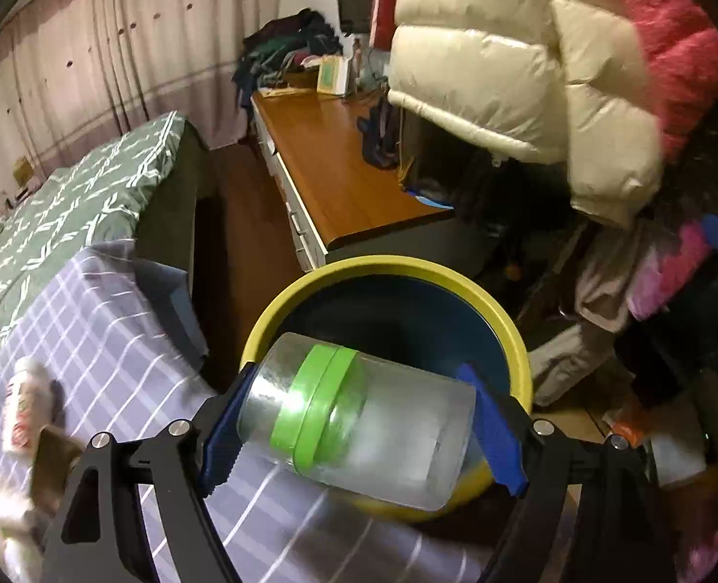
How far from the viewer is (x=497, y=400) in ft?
0.282

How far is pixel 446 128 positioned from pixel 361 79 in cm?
124.6

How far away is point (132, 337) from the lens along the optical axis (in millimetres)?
173

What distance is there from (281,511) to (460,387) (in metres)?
0.111

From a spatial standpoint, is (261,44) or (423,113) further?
(261,44)

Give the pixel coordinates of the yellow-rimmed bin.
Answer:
(500,320)

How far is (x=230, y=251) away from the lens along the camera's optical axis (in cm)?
142.7

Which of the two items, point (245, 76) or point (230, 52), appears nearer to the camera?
point (245, 76)

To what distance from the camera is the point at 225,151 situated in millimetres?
2261

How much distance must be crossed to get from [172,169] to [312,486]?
1280mm

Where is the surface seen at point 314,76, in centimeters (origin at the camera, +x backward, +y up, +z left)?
(-126.2, 113.3, 23.1)

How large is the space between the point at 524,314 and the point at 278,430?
1.828ft

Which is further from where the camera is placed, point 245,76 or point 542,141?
point 245,76

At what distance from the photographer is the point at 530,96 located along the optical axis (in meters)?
0.198

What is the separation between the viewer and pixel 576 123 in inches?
6.96

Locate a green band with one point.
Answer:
(324, 406)

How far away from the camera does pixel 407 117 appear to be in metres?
0.493

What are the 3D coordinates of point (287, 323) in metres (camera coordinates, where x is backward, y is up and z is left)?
(-0.273, -0.030, 0.067)

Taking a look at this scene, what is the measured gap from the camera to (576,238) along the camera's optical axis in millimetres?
362
